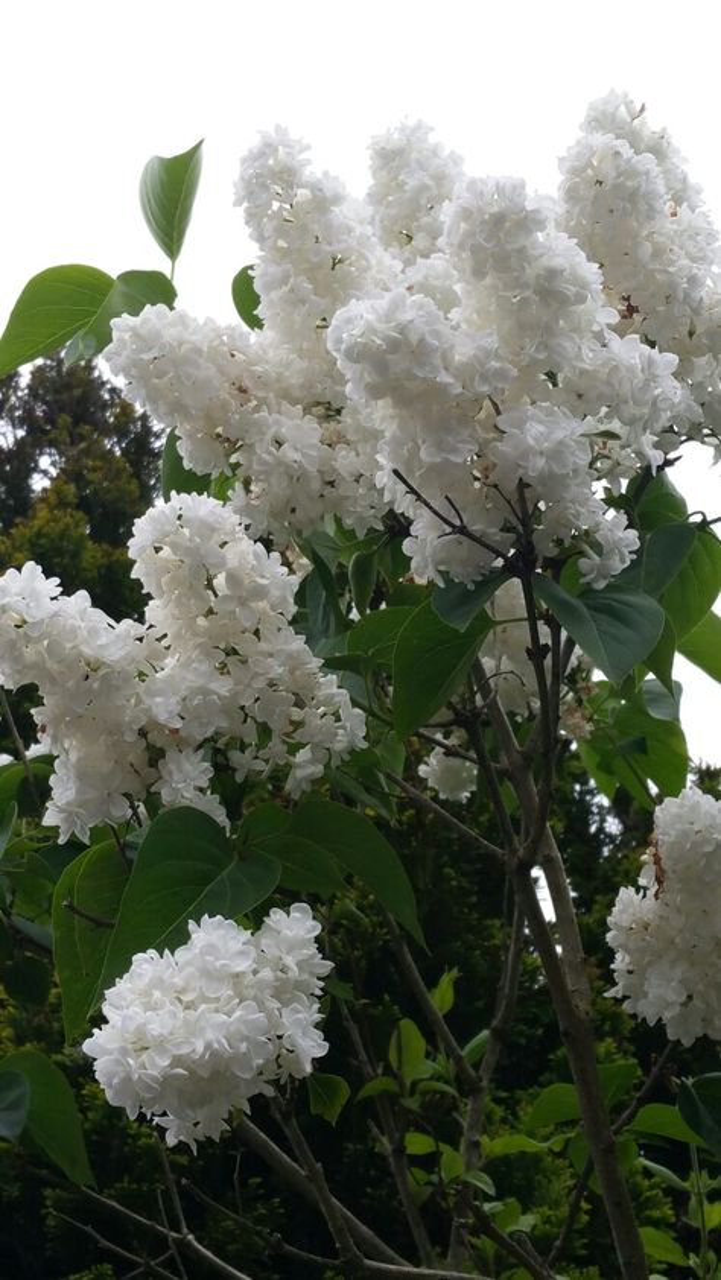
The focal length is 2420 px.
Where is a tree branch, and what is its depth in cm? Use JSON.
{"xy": [308, 1192], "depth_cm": 145.9}
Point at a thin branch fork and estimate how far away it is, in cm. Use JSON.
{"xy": [451, 523], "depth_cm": 107.7}
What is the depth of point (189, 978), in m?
1.011
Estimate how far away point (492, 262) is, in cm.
107.8
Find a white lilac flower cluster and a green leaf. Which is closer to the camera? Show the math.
White lilac flower cluster: at (213, 1022), depth ≈ 99.3 cm
Green leaf: at (181, 887), depth ≈ 112.4 cm
Depths: 99.3 < 112.4
Closer: white lilac flower cluster
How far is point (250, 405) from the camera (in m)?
1.230
